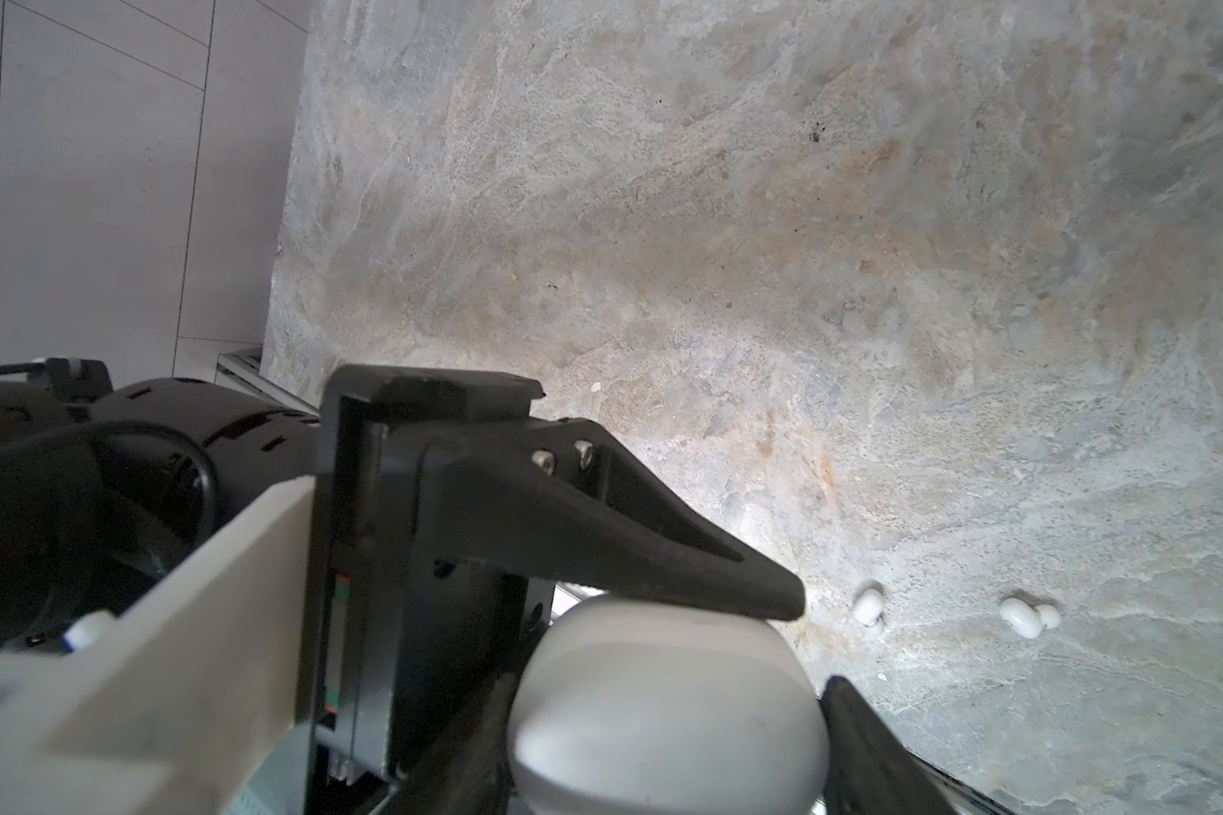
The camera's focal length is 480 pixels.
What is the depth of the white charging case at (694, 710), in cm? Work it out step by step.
True size ≈ 5.6 cm
Edge pixels: (511, 710), (821, 710)
Apparent size = 821 - 511 = 310 px
Depth = focal length · true size / apparent size = 480 · 5.6 / 310 = 8.7 cm
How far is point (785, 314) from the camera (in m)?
0.317
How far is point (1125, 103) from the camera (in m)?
0.246
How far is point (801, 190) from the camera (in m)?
0.308
